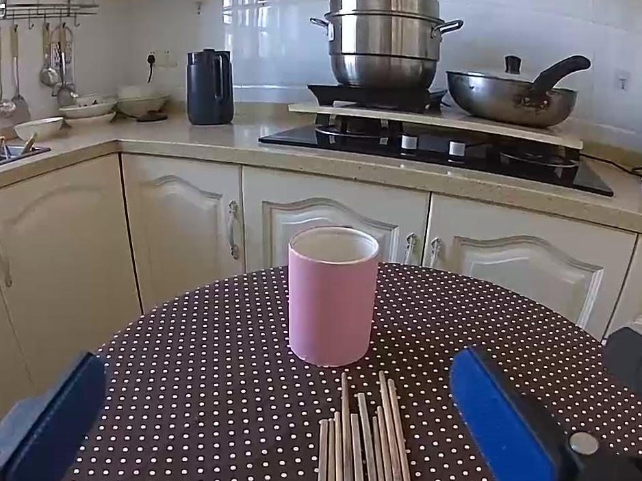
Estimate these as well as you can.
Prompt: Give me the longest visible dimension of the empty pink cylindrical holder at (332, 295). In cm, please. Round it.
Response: roughly 14 centimeters

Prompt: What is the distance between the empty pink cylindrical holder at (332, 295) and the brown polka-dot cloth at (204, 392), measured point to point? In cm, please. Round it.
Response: roughly 14 centimeters

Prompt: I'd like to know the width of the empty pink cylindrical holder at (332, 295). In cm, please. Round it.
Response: roughly 8 centimeters

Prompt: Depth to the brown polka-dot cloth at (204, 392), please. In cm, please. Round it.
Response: roughly 35 centimeters

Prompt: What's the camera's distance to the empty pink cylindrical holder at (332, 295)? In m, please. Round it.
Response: roughly 0.36 meters

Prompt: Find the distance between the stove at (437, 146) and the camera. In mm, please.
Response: roughly 848 millimeters

